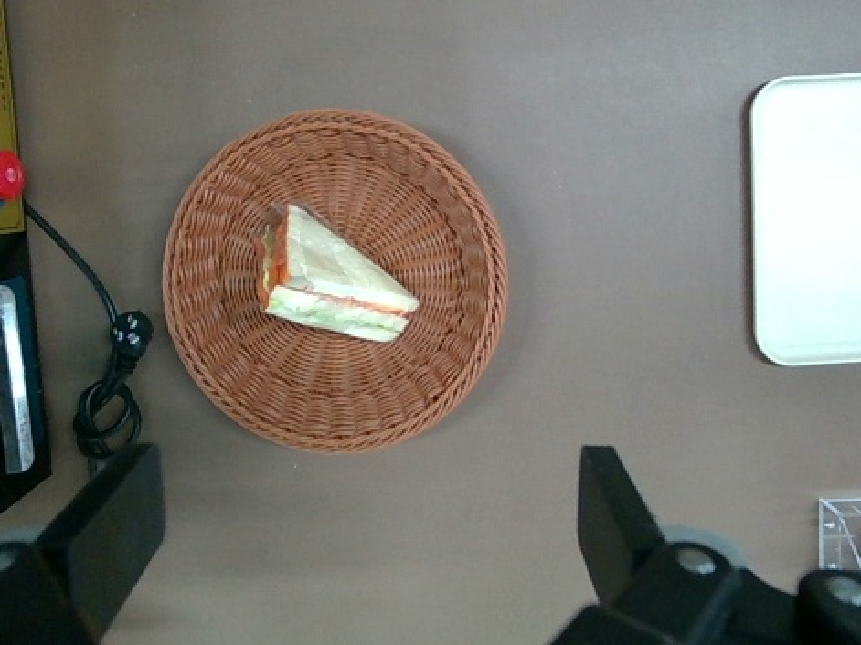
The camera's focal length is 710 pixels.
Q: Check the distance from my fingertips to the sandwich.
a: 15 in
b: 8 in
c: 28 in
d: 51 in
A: a
